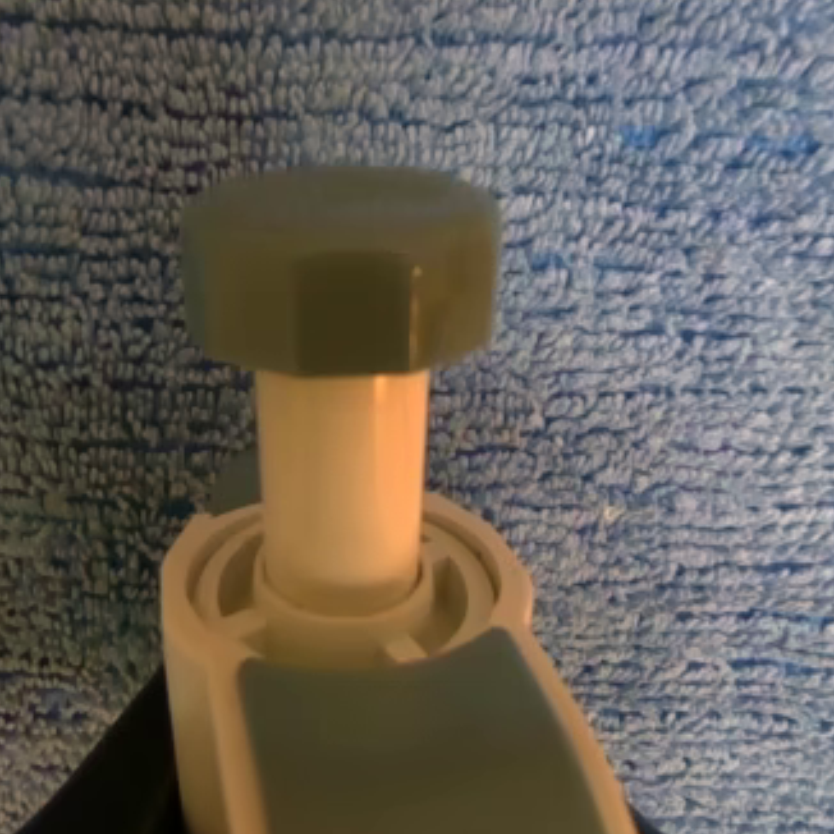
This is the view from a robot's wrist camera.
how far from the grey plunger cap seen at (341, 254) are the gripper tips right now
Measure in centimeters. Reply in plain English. Straight-line range from the fingertips to the grey plunger cap seen at (341, 254): 6 centimeters.
